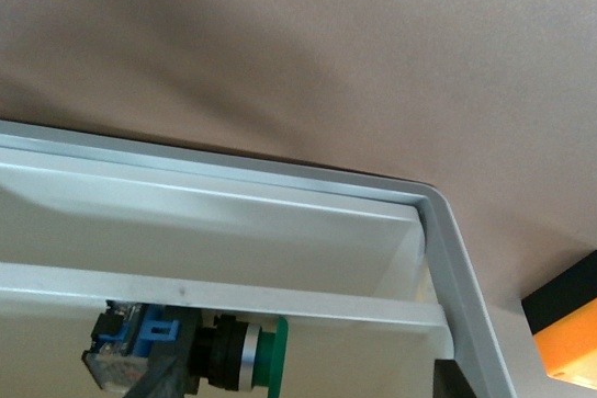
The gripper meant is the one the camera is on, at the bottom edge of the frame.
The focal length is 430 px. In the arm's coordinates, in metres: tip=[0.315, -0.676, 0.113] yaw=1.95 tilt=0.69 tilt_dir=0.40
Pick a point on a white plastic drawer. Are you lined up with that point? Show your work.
White plastic drawer: pixel (310, 305)
Where the gripper would land if it went straight down: (308, 382)
Error right in the image ≈ 0.000 m
Error up in the image ≈ 0.002 m
Image right, in the arm's axes = (cos(yaw), sin(yaw)) = (cos(1.95), sin(1.95)) = (-0.370, 0.929)
Image up, in the arm's axes = (-sin(yaw), cos(yaw)) = (-0.929, -0.370)
Move = error right × image right + error up × image up = 0.000 × (-0.370, 0.929) + 0.002 × (-0.929, -0.370) = (-0.002, -0.001) m
New position = tip + move = (0.315, -0.676) + (-0.002, -0.001) = (0.313, -0.677) m
Distance to move = √((-0.002)² + (-0.001)²) = 0.002 m
Lined up (within 0.02 m)? 0.002 < 0.02, so yes
